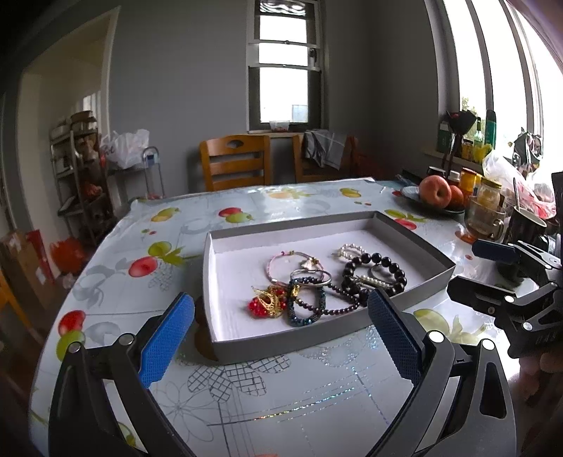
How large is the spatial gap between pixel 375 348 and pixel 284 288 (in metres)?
0.12

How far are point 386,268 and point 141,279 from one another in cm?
34.0

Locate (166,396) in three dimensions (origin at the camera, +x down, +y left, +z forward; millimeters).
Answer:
(133, 93, 119)

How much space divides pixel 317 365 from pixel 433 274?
20.7 cm

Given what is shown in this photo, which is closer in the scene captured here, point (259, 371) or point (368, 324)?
point (259, 371)

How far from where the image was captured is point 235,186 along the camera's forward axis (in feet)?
4.11

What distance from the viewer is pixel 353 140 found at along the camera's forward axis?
1189 millimetres

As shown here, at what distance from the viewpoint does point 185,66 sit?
91.8cm

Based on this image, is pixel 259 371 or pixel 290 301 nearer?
pixel 259 371

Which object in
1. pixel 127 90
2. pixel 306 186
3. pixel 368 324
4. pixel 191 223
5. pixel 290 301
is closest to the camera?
pixel 368 324

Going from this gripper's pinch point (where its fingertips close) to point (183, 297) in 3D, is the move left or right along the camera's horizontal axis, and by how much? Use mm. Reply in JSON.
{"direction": "left", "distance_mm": 50}

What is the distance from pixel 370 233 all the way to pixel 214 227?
11.21 inches

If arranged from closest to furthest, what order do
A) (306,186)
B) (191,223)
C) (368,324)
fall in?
(368,324)
(191,223)
(306,186)

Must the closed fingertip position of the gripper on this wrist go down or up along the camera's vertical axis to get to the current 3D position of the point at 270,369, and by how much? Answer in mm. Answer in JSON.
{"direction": "down", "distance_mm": 79}

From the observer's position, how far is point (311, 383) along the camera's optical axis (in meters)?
0.14

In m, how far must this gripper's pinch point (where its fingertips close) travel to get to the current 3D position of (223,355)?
0.08

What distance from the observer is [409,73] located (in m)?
0.85

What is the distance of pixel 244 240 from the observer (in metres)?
0.32

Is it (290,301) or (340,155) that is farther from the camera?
(340,155)

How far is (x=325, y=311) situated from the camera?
20.0 cm

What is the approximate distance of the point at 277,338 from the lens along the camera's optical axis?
0.491 feet

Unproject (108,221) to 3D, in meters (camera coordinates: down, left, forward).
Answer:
(-0.121, 2.004, 1.919)

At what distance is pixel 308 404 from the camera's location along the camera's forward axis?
0.12 m

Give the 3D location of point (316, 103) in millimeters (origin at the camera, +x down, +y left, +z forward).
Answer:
(-902, -245, 1306)

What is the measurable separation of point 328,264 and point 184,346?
204mm

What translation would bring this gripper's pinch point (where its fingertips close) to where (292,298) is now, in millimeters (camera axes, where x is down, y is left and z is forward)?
(35, -11, 89)

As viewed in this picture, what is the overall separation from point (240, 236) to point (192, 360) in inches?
7.48
